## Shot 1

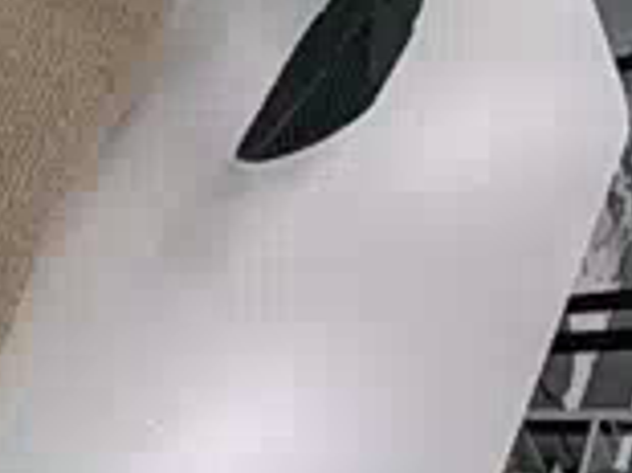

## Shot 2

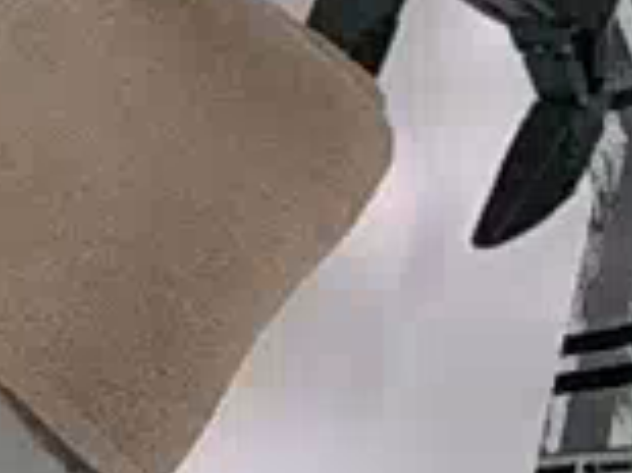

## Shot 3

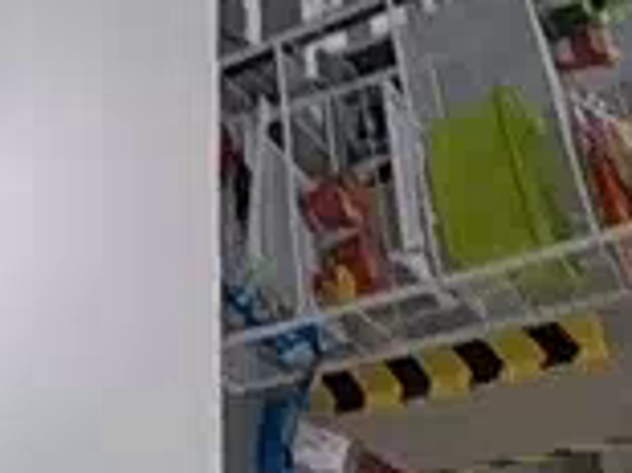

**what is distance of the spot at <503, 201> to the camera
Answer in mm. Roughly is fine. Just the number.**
1626

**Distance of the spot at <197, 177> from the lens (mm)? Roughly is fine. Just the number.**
563

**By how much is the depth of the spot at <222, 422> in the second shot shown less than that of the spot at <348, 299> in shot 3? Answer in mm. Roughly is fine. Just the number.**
1400

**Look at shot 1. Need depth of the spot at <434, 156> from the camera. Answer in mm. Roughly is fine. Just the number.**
512

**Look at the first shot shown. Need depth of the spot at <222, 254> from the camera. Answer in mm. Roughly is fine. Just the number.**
358

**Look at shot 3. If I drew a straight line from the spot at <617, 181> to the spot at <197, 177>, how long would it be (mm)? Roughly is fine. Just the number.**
1182

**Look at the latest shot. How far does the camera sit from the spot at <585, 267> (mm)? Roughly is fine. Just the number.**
1647

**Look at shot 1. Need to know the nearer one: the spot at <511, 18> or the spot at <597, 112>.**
spot at <511, 18>

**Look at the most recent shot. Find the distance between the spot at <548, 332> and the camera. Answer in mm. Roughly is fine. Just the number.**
2193

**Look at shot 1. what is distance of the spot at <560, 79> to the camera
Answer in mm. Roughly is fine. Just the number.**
696

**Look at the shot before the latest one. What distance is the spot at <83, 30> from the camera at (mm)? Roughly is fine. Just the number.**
295

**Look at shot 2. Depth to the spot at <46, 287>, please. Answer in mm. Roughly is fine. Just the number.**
274

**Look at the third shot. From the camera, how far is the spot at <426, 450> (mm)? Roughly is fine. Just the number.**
2819

